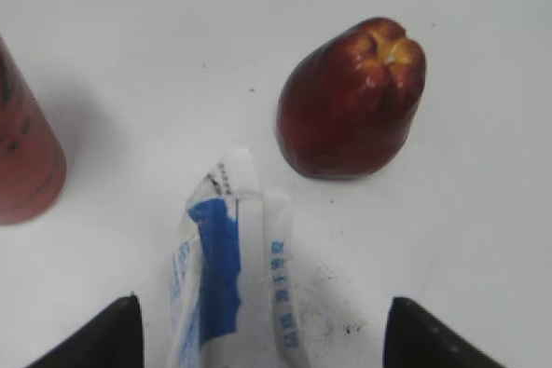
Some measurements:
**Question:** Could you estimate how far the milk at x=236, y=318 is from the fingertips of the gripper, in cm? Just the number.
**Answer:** 1

